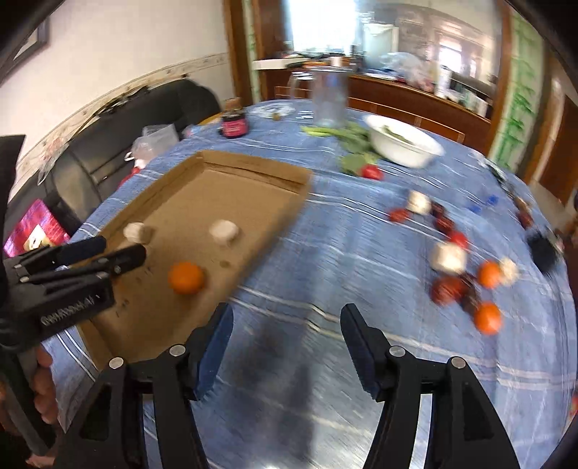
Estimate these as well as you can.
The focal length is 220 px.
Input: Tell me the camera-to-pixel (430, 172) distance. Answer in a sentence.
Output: Relative to the camera, pixel (430, 172) sits at a depth of 32.3 centimetres.
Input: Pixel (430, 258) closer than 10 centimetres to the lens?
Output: No
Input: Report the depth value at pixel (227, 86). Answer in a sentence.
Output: The depth of pixel (227, 86) is 127.6 centimetres.
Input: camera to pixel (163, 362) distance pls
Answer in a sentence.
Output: Pixel (163, 362) appears at a camera distance of 6.4 centimetres.
